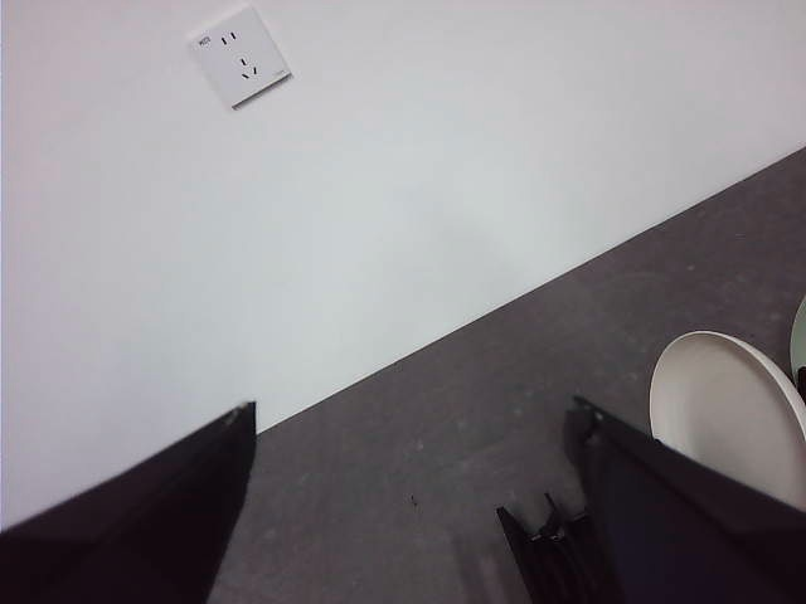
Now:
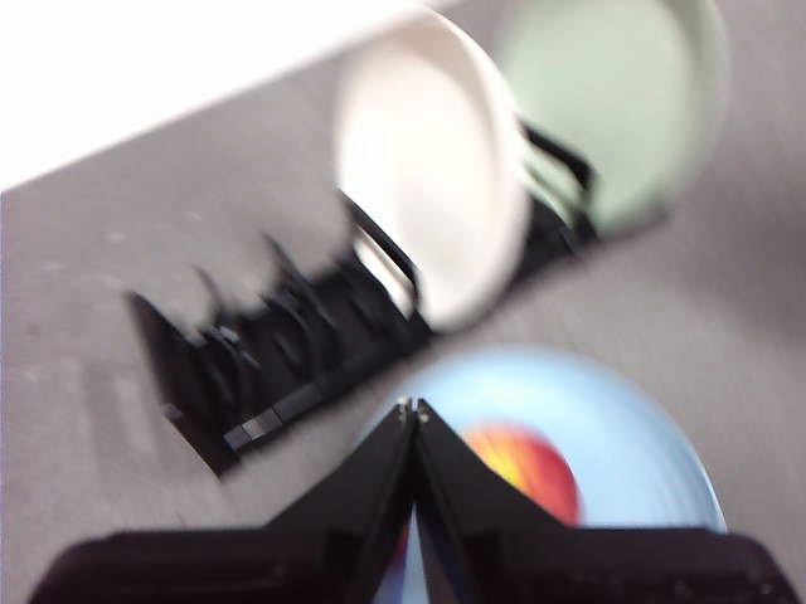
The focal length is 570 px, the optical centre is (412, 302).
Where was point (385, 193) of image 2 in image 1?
[688, 431]
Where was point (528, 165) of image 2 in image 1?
out of view
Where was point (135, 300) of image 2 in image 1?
[500, 510]
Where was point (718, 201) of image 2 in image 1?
out of view
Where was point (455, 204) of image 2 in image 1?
[758, 469]
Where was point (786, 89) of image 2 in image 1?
out of view
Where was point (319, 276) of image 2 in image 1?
hidden
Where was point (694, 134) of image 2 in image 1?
out of view
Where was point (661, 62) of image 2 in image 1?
out of view
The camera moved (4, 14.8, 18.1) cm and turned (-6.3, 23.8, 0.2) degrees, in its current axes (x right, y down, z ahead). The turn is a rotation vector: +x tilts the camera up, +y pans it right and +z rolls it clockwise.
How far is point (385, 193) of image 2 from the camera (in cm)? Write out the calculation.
Same point in image 1: (688, 431)
Lens distortion: small
With the camera's turn undone = (688, 431) rotated by (6.3, -23.8, -0.2) degrees = (430, 356)
Parallax in y = 356 - 193 = 163 px
Pixels from centre = 356 - 302 = 54 px
Depth = (focal length · move down - pixels from centre · move ahead) / parallax = (570 · 14.8 - 54 · 18.1) / 163 = (8436 - 977.4) / 163 = 7458.6 / 163 = 45.8 cm
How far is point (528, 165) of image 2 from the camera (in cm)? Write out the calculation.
Same point in image 1: out of view, so can't triangulate
Depth by eye ≈ 47.6 cm
